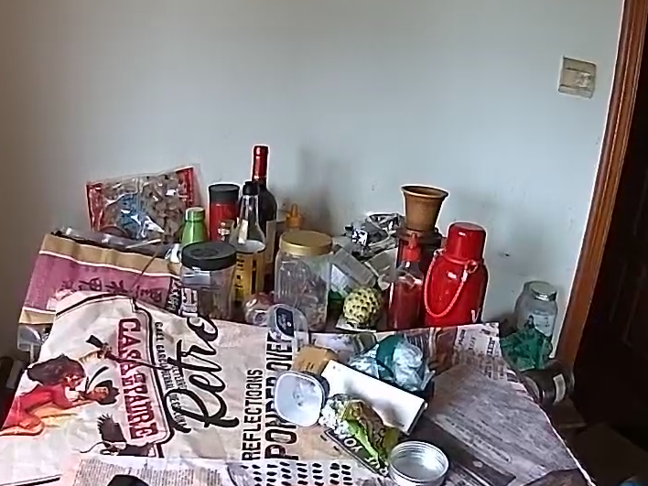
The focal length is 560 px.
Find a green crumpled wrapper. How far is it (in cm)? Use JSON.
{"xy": [363, 425], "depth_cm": 65.0}
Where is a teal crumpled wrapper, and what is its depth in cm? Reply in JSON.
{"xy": [400, 360], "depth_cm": 78.1}
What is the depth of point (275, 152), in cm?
112.3
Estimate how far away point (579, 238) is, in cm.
132.9
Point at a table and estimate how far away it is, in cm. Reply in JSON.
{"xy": [165, 467], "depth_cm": 60.9}
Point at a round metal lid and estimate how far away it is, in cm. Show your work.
Position in the image: (417, 464)
Edges: (388, 455), (445, 474)
Apparent size = √((445 - 388)² + (474 - 455)²) = 60 px
Actual size ≈ 7.2 cm
Depth = focal length × actual size / apparent size = 560 × 7.2 / 60 = 67.2 cm
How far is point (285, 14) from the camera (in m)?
0.994
